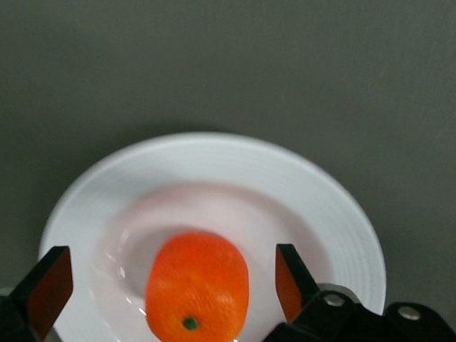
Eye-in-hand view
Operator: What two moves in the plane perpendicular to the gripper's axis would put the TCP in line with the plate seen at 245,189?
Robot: 4.0 cm to the right / 2.4 cm up
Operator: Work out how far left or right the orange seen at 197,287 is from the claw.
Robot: 1.1 cm to the right
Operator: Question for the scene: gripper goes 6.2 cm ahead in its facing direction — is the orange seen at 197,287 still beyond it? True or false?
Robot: False
